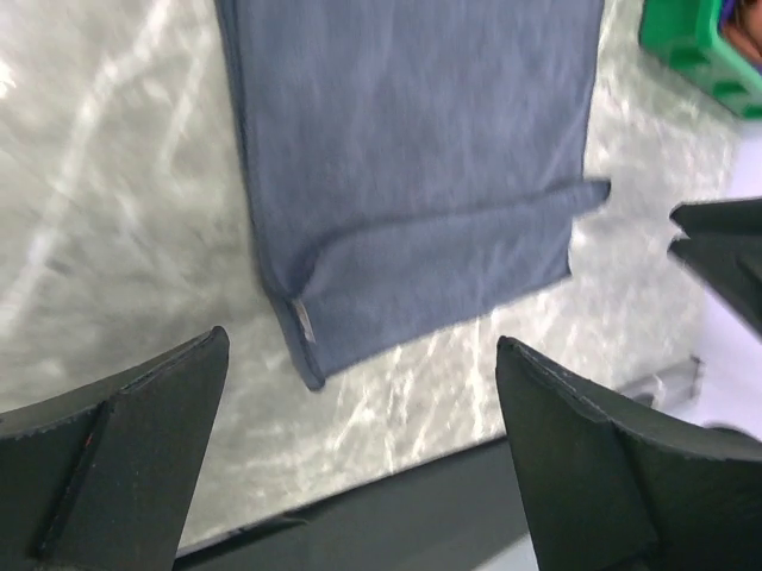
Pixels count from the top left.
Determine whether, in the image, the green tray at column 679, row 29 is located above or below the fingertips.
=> Above.
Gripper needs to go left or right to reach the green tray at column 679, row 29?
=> Right.
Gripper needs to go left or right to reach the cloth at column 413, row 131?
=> Right.
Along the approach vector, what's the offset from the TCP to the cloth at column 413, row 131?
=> Approx. 15.9 cm.
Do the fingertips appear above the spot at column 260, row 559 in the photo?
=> Yes.
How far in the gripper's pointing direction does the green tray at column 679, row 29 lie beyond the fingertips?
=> Approx. 33.2 cm.
